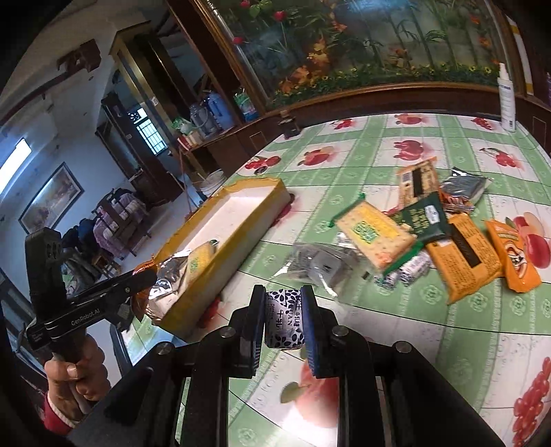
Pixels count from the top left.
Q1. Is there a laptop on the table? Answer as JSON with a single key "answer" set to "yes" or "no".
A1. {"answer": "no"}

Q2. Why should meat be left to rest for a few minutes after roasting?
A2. Resting helps the meat keep its juices when it is cut.

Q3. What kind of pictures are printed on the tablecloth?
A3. Red fruit

Q4. What is the depth value of the point near (284,318)? (in centimeters)
A4. Roughly 10.5 centimetres

Q5. Range to pixel (344,312)? (in centimeters)
A5. Roughly 19.0 centimetres

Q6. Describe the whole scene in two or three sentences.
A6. A table covered with a fruit-patterned cloth holds a pile of colourful packets and an open box with a few more packets inside. Black grippers reach in from the bottom and the left, and a person's hand is visible at the left edge. Behind the table are a dark wooden ledge with bottles on it and a panel decorated with plants.

